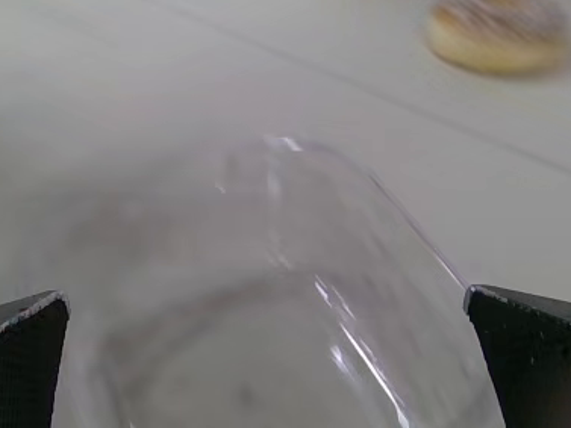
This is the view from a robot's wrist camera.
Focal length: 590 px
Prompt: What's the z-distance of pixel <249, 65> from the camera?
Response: 0.453 m

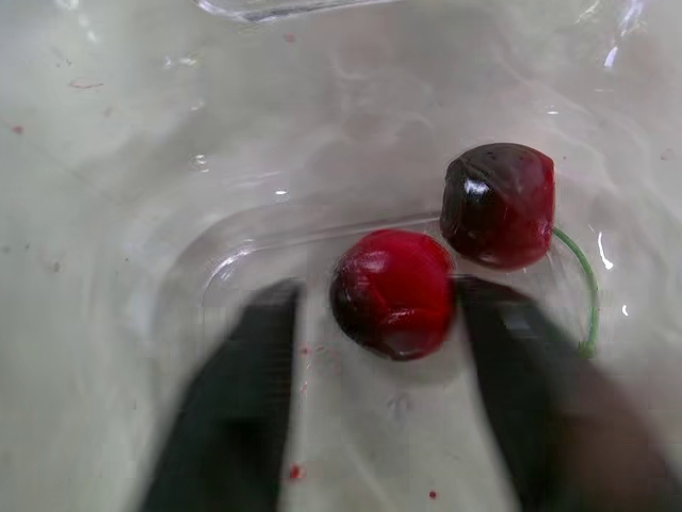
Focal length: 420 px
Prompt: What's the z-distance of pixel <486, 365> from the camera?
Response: 0.082 m

